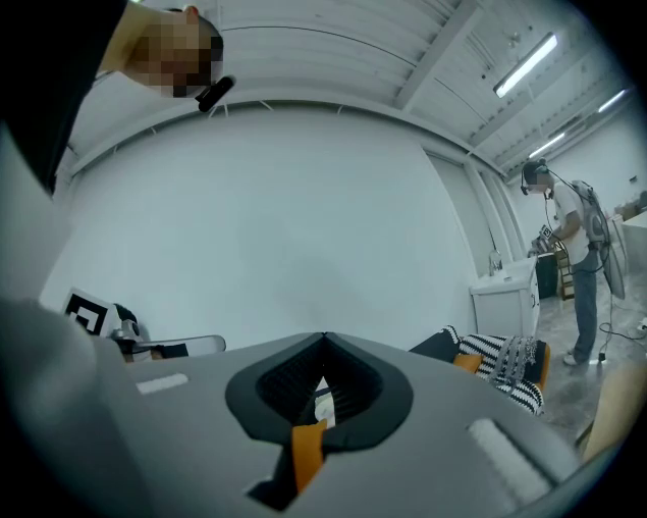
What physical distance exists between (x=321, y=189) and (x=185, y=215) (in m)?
0.817

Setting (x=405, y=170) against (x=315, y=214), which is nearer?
(x=315, y=214)

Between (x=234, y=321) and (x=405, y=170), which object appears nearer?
(x=234, y=321)

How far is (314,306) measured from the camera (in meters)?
0.750

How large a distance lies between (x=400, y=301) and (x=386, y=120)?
193.9 cm

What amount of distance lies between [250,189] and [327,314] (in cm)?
82.1

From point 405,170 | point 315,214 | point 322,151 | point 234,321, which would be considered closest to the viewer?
point 234,321

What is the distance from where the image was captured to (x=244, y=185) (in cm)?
81.9

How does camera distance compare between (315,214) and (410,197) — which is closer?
(315,214)

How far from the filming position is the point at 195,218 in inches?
28.07

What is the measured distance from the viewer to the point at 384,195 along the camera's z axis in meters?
1.025

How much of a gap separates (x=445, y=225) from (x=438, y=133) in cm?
151.4

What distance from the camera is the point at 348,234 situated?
88.5cm

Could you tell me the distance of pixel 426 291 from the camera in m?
0.917

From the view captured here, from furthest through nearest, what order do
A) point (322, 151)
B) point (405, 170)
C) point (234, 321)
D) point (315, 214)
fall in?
point (405, 170) > point (322, 151) > point (315, 214) > point (234, 321)

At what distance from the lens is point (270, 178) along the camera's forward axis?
864mm

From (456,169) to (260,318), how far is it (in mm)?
3312

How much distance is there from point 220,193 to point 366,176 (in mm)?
967

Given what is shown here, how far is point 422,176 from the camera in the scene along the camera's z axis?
3.972 ft

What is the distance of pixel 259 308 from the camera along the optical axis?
0.692 m

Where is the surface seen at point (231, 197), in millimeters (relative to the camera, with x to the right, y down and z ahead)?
(-525, -350, 787)

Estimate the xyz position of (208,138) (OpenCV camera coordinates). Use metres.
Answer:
(-0.875, -0.904, 0.843)

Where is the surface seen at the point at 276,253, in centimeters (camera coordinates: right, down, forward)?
(-23.7, -2.8, 77.2)
